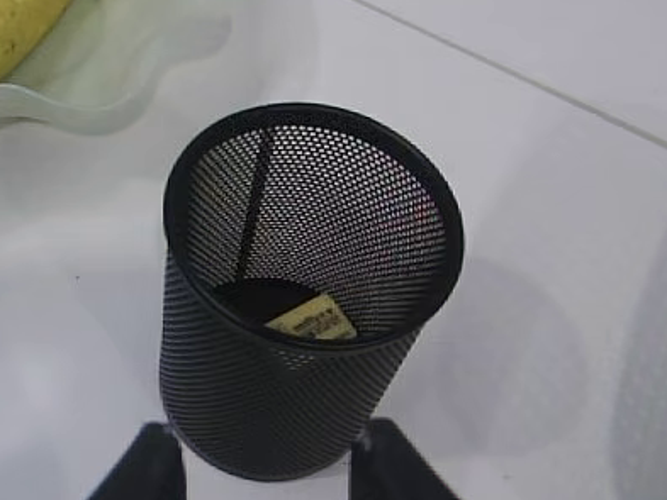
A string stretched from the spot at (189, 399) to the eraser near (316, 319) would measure 6.6 centimetres.
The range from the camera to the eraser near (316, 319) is 30.8 centimetres.
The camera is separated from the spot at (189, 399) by 25.8 centimetres.
